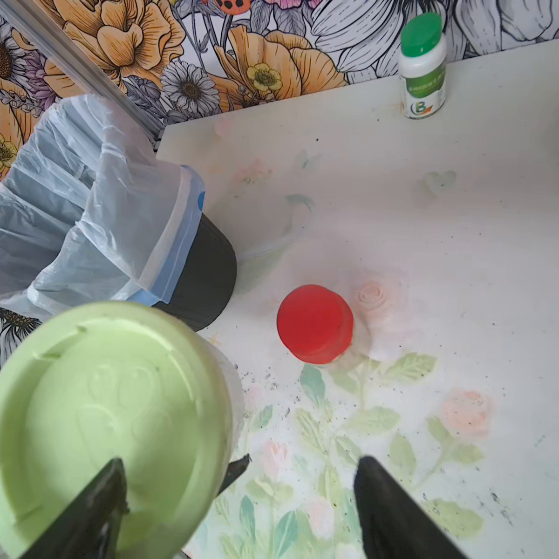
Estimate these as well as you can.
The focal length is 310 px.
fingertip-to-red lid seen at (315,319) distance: 21.1 centimeters
